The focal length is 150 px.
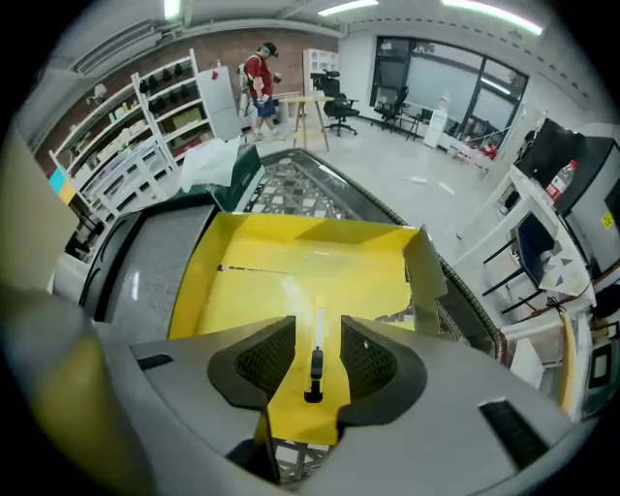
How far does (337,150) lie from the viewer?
182.8 centimetres

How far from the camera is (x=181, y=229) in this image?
0.462 ft

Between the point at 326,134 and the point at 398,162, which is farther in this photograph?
the point at 326,134

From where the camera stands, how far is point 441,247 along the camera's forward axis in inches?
36.65

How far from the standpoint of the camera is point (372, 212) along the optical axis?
0.241 meters

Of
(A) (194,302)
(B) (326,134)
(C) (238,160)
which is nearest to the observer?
(A) (194,302)

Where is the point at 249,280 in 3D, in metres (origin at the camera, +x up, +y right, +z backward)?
(-0.042, -0.083, -0.168)

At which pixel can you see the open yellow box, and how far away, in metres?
(242, 282), 0.166 metres

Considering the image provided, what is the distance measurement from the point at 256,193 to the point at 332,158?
176.8cm

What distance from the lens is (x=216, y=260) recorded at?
6.64 inches

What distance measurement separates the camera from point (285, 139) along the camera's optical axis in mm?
2200

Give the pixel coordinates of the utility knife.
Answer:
(315, 365)

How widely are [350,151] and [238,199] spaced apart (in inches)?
83.76

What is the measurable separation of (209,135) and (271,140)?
4.560 ft

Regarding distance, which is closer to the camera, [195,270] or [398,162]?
[195,270]

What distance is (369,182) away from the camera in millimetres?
1373

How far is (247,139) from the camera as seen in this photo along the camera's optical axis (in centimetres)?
236.2

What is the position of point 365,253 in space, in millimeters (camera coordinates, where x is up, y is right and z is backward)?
(-9, 64, -188)

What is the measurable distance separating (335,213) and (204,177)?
0.659 ft
